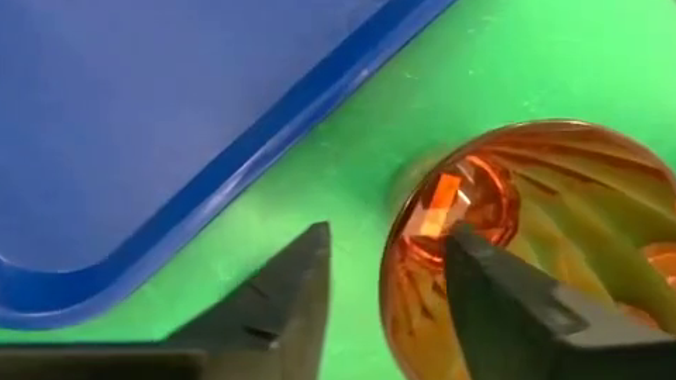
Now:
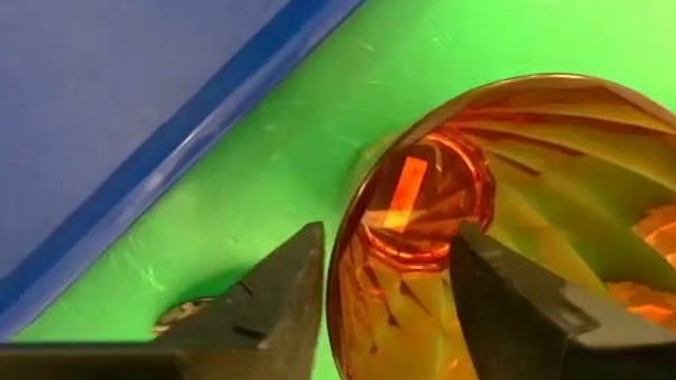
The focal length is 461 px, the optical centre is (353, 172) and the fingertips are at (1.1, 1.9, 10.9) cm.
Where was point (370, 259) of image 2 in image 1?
[407, 261]
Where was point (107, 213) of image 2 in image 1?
[187, 214]
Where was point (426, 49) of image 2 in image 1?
[462, 80]
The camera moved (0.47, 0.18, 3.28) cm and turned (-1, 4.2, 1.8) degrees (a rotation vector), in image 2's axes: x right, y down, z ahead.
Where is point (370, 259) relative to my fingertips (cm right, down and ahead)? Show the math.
In image 1: (407, 261)
Lens distortion: small, but the parallax is too slight for a reliable depth
Depth ≈ 12.1 cm
Right of the camera = (x - centre x) * depth / focal length = (370 - 353) * 12.1 / 461 = 0.4 cm
Down from the camera = (y - centre y) * depth / focal length = (259 - 172) * 12.1 / 461 = 2.3 cm
Offset = (right, down, depth) - fingertips = (0.4, 2.3, 12.1) - (1.1, 1.9, 10.9) = (-0.7, 0.4, 1.2) cm
Between the fingers? maybe
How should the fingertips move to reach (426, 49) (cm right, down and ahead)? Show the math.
In image 1: (462, 80)
Lens distortion: small
Corrected for the turn = (462, 80) rotated by (1, -4.2, -1.8) degrees = (424, 70)
Disparity in y = 70 - 49 = 21 px
Pixels from centre = 70 - 172 = -102 px
Depth = (focal length * move down - pixels from centre * move ahead) / disparity = (461 * 0.18 - (-102) * 3.28) / 21 = (82.98 - (-334.56)) / 21 = 417.54 / 21 = 19.9 cm
Right of the camera = (x - centre x) * depth / focal length = (426 - 353) * 19.9 / 461 = 3.2 cm
Down from the camera = (y - centre y) * depth / focal length = (49 - 172) * 19.9 / 461 = -5.3 cm
Offset = (right, down, depth) - fingertips = (3.2, -5.3, 19.9) - (1.1, 1.9, 10.9) = (2.1, -7.2, 9.0) cm
Between the fingers? no
